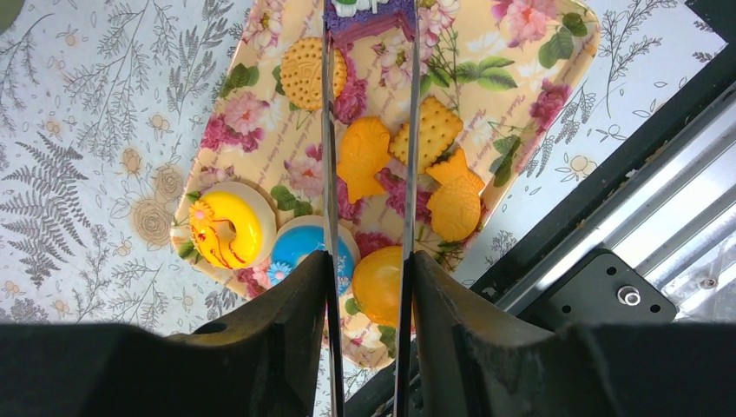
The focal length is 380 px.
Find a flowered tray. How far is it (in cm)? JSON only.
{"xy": [507, 48], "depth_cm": 24.4}
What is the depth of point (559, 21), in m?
0.23
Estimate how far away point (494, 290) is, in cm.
30.1
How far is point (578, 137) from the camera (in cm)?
25.1
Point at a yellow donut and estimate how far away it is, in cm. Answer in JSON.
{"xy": [233, 230], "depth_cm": 28.2}
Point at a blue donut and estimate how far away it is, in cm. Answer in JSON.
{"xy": [302, 241], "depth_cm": 26.7}
